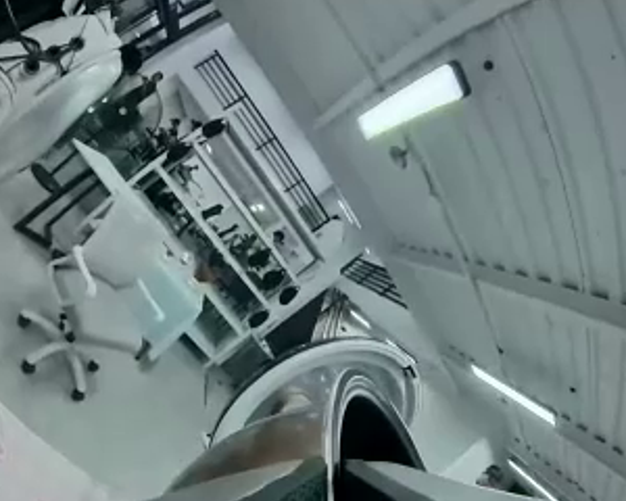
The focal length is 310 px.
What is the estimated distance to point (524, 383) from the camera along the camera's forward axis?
3302 millimetres

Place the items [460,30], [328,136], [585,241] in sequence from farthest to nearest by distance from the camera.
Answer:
[328,136]
[585,241]
[460,30]

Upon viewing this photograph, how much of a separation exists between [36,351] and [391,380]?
66.38 inches

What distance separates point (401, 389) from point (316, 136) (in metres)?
3.880

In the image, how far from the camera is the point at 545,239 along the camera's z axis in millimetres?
2016

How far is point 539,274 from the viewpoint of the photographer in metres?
2.249

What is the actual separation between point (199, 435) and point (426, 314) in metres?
3.529

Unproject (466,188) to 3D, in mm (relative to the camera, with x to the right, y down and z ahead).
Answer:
(1273, -548, 2518)

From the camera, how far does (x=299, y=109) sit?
380.0 cm

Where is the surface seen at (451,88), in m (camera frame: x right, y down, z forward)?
(0.711, -0.873, 1.541)

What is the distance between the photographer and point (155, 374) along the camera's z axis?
2.235 m

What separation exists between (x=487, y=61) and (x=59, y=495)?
94.94 inches

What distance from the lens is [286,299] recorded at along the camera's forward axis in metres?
3.385

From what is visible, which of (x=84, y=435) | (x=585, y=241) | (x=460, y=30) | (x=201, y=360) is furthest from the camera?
(x=201, y=360)

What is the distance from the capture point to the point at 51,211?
7.332ft

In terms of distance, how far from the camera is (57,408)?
1.170 meters

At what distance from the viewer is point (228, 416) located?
0.255 metres

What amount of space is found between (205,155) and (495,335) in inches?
149.41

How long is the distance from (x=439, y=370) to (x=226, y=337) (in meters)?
3.181

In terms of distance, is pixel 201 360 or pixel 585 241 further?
pixel 201 360

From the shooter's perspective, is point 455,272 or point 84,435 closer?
point 84,435

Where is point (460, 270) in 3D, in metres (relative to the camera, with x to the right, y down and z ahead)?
(1.506, 0.172, 3.063)

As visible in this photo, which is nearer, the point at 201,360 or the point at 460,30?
the point at 460,30
